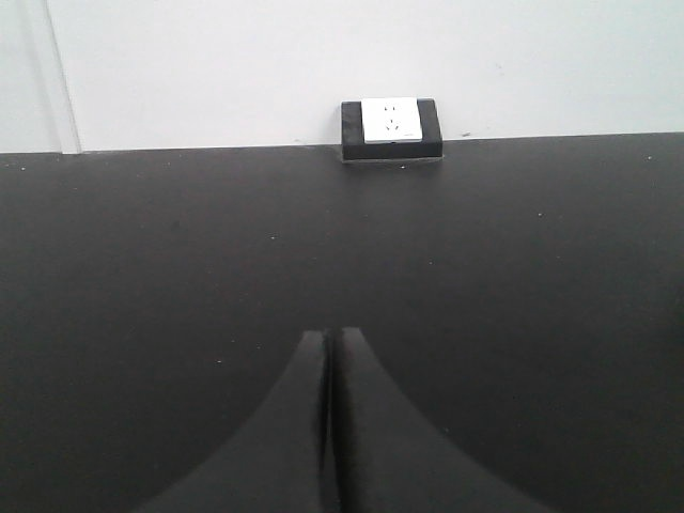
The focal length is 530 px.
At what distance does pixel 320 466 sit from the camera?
0.078m

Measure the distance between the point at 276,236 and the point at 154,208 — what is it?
17.1cm

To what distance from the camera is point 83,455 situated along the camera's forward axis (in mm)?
296

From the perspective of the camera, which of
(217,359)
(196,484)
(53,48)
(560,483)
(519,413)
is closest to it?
(196,484)

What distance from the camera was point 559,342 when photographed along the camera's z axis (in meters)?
0.378

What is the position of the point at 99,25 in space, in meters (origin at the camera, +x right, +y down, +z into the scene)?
(-0.334, -0.302, 0.762)

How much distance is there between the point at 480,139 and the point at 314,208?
374mm

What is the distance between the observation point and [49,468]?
28.8 centimetres

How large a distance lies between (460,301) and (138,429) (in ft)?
0.841

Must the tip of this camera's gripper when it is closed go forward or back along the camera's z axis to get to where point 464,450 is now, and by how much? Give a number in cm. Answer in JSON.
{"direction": "forward", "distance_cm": 17.4}

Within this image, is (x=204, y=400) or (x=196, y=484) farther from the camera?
(x=204, y=400)

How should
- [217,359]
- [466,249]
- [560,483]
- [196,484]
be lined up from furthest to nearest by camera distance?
[466,249] > [217,359] > [560,483] > [196,484]

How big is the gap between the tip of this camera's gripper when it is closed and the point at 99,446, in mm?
244

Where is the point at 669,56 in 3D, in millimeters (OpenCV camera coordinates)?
(520, -270, 800)

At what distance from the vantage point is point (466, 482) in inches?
2.46

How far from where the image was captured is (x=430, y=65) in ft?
2.629

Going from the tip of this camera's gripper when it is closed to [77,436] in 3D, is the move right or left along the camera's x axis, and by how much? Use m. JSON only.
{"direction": "left", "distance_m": 0.149}

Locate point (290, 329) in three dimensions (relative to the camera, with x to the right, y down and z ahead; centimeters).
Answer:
(-3.1, 7.5, 39.9)

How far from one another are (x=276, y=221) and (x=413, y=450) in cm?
51.7

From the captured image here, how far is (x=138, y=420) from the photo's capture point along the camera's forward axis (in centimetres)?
31.9

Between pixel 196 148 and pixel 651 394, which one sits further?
pixel 196 148

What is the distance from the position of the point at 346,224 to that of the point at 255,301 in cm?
17.2

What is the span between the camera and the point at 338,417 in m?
0.103

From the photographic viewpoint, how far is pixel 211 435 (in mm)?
308

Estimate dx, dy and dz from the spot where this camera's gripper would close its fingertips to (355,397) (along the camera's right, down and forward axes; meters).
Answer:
(0.004, -0.003, -0.035)

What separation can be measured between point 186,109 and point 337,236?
0.414m
